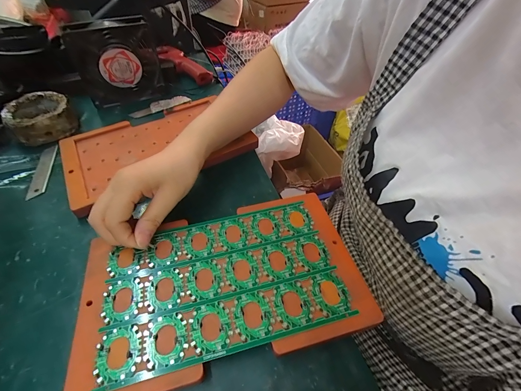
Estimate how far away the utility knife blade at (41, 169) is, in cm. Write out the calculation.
Endpoints: (52, 146), (34, 197)
Real size ≈ 7.1 cm
Apparent size = √((52 − 34)² + (197 − 146)²) = 54 px
Focal length ≈ 260 px
Depth = focal length × real size / apparent size = 260 × 7.1 / 54 = 34.2 cm
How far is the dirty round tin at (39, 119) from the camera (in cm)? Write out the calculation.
Endpoints: (1, 119), (78, 120)
Real size ≈ 11.7 cm
Apparent size = √((78 − 1)² + (120 − 119)²) = 77 px
Depth = focal length × real size / apparent size = 260 × 11.7 / 77 = 39.5 cm
